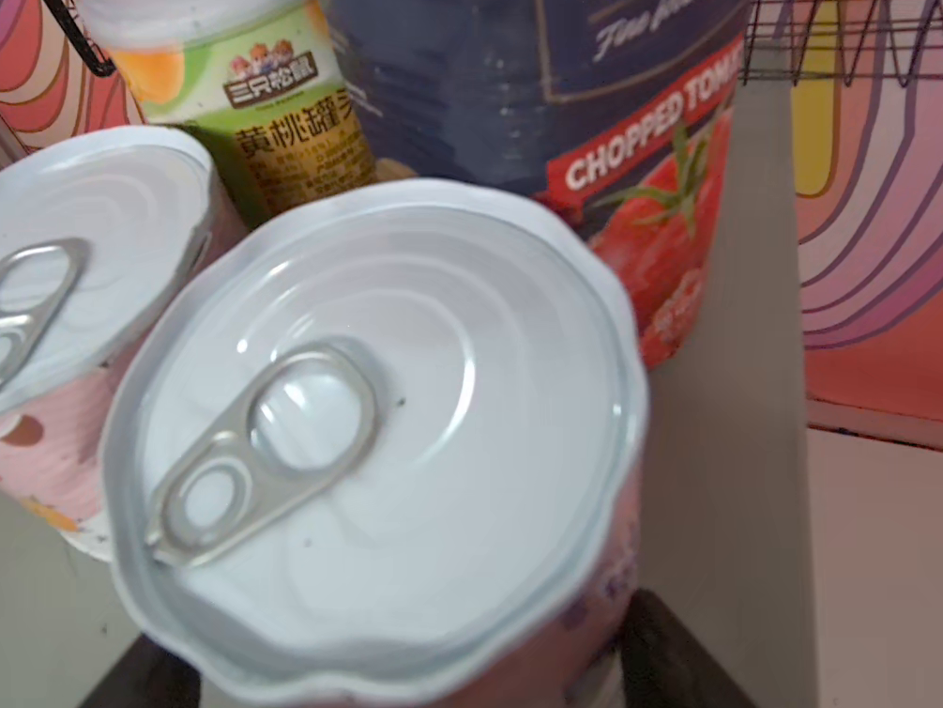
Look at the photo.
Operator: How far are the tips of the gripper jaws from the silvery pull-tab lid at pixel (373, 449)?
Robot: 32 millimeters.
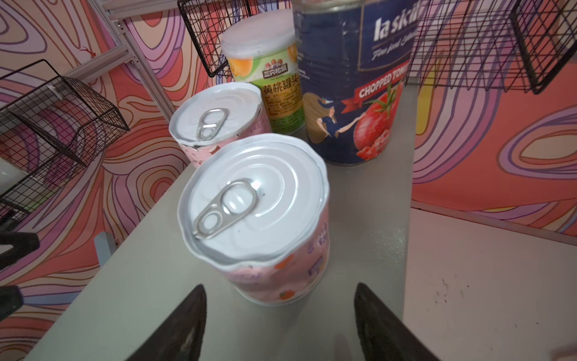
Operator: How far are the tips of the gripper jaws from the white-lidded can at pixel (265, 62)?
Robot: 158 millimeters.
